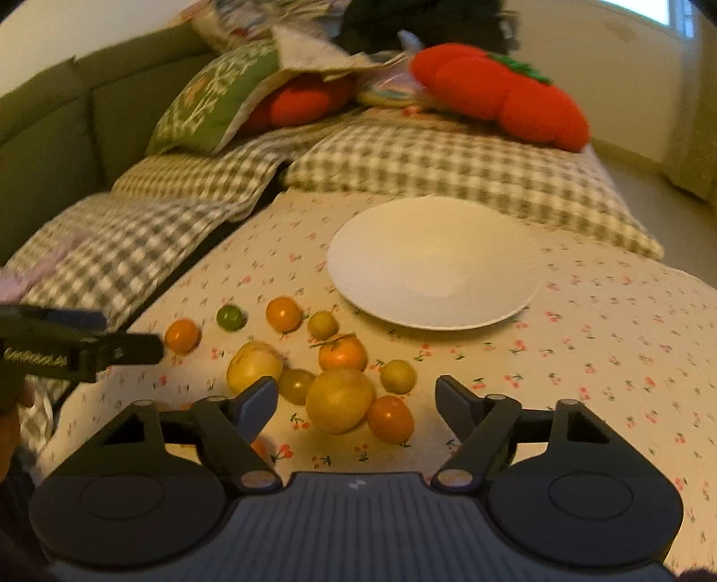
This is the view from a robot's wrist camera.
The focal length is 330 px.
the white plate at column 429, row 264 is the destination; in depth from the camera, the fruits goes farther
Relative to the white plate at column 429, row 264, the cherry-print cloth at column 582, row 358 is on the right in the image.
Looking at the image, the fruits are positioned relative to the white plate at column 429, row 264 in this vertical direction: down.
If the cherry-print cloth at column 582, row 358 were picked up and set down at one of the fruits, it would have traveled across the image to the left.
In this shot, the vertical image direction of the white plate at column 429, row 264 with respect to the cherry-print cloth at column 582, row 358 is up.
